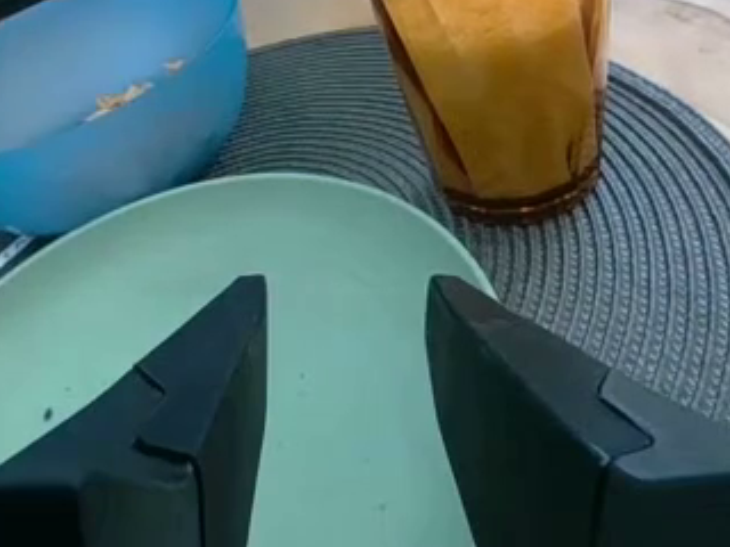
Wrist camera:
Is the bowl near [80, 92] still farther away than 16 centimetres along the line the tool tip is pointing?
Answer: yes
Left or right: which way must the jaws travel to line up with the bowl?
Answer: left
